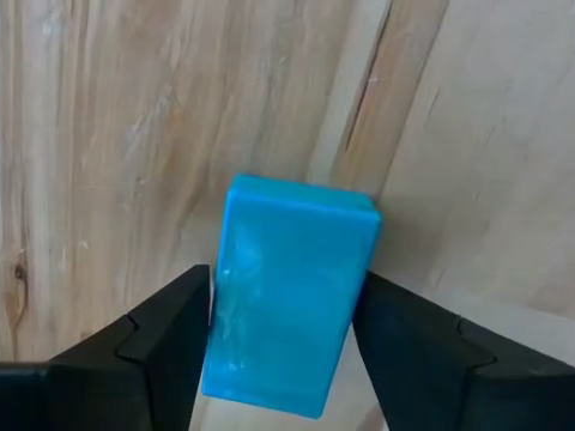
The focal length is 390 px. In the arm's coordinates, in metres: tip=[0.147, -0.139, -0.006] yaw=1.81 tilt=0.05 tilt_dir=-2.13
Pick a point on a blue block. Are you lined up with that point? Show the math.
Blue block: pixel (301, 228)
Spot straight below the gripper: (278, 286)
Offset right in the image ≈ 0.004 m
Offset up in the image ≈ 0.023 m
Image right, in the arm's axes = (cos(yaw), sin(yaw)) = (cos(1.81), sin(1.81)) = (-0.237, 0.972)
Image up, in the arm's axes = (-sin(yaw), cos(yaw)) = (-0.972, -0.237)
Move = offset right × image right + offset up × image up = 0.004 × (-0.237, 0.972) + 0.023 × (-0.972, -0.237) = (-0.023, -0.002) m
Goal = tip + move = (0.147, -0.139) + (-0.023, -0.002) = (0.124, -0.141) m
Length of the move = √((-0.023)² + (-0.002)²) = 0.023 m
Lined up (within 0.02 m)? 0.023 ≥ 0.02, so no
